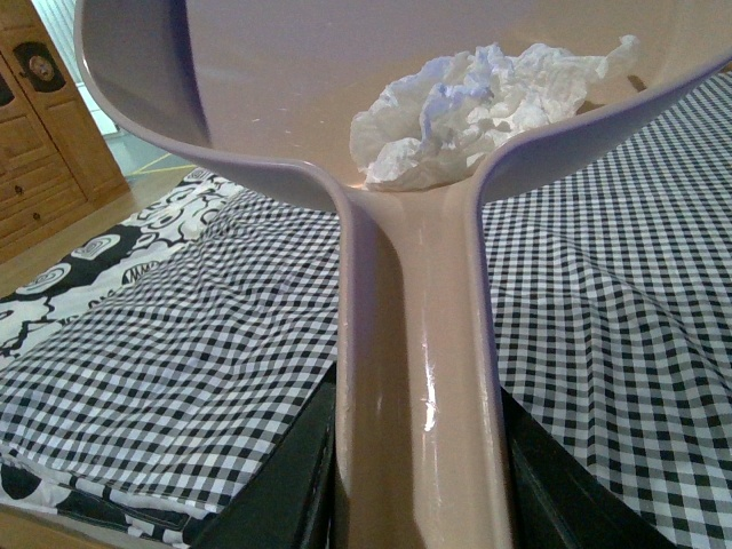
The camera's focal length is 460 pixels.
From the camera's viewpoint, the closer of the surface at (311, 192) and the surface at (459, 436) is the surface at (459, 436).
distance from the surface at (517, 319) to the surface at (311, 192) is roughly 20.6 inches
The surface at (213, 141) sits 7.2 inches from the camera.
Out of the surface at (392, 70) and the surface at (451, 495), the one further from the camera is the surface at (392, 70).
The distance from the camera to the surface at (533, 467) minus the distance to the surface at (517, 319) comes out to -20.1 inches.
